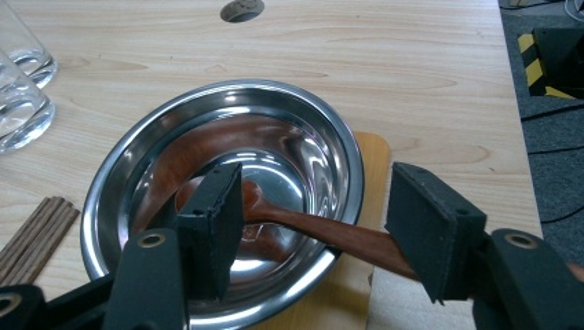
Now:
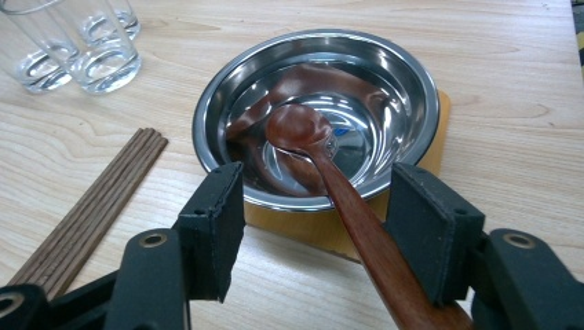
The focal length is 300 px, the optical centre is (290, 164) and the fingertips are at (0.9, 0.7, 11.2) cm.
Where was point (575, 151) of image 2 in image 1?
[516, 201]
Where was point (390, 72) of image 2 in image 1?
[307, 121]
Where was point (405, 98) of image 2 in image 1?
[325, 147]
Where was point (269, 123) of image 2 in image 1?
[179, 198]
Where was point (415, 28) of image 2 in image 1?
[353, 60]
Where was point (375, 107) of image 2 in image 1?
[299, 159]
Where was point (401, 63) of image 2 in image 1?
[315, 112]
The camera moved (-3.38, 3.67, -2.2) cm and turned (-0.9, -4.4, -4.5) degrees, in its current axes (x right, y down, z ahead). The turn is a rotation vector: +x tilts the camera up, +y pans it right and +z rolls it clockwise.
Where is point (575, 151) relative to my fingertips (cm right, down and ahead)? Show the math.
In image 1: (516, 201)
Lens distortion: small
Corrected for the turn = (516, 201) rotated by (0.9, 4.4, 4.5) degrees = (550, 218)
Shift in y = 218 - 151 = 67 px
Pixels from centre = 218 - 164 = 54 px
Depth = (focal length * move down - pixels from centre * move ahead) / shift = (300 * 3.67 - 54 * (-2.2)) / 67 = (1101 - (-118.8)) / 67 = 1219.8 / 67 = 18.2 cm
Right of the camera = (x - centre x) * depth / focal length = (575 - 290) * 18.2 / 300 = 17.3 cm
Down from the camera = (y - centre y) * depth / focal length = (151 - 164) * 18.2 / 300 = -0.8 cm
From the fingertips = (right, down, depth) - fingertips = (17.3, -0.8, 18.2) - (0.9, 0.7, 11.2) = (16.4, -1.5, 7.0) cm
Would closing now pinch that exact spot? no
